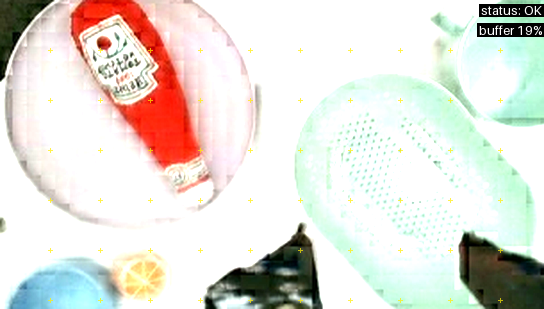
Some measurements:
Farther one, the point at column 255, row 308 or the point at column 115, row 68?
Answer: the point at column 115, row 68
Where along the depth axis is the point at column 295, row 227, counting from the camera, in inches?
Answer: 22.5 in
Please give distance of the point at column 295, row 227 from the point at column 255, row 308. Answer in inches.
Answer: 18.3 in
